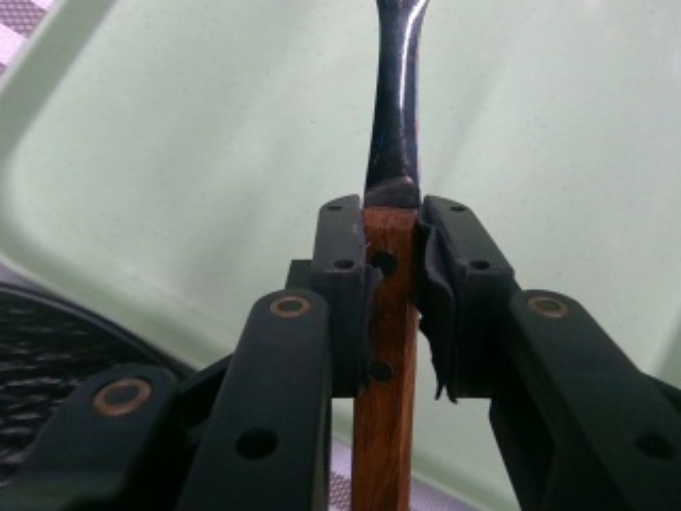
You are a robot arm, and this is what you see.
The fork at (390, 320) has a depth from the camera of 9.7 cm.
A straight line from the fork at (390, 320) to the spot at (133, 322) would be 9.5 cm long.
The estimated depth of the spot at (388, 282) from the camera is 9.7 cm.
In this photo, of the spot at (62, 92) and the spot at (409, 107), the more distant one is the spot at (62, 92).
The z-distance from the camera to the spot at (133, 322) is 15.1 cm.
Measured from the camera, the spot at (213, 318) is 16.1 cm away.
